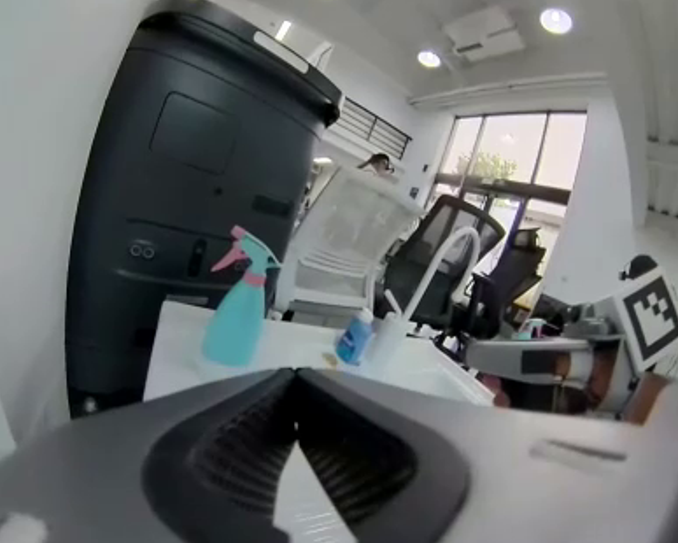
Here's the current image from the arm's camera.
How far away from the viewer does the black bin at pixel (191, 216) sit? 0.467 meters.
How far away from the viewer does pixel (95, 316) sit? 0.399 meters.
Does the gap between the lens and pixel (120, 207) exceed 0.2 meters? Yes.
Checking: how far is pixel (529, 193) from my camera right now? 4.395 meters.
